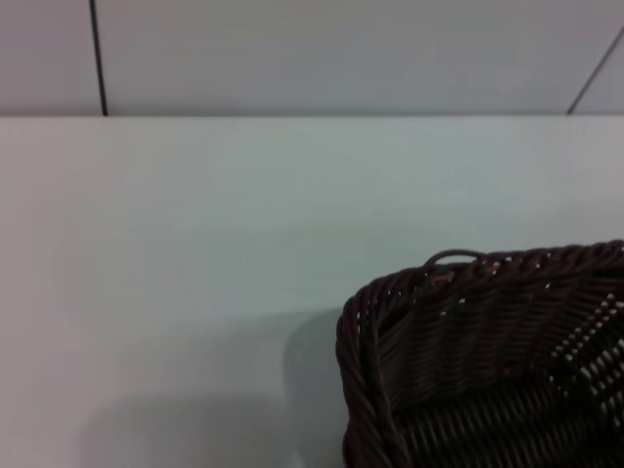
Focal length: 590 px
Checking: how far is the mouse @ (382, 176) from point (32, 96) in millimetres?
This photo doesn't show any mouse.

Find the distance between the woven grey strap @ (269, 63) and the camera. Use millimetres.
I don't see the woven grey strap anywhere in the frame.

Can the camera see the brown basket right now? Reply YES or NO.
YES

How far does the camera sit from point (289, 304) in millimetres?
433 mm

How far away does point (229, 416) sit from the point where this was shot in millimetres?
380 mm

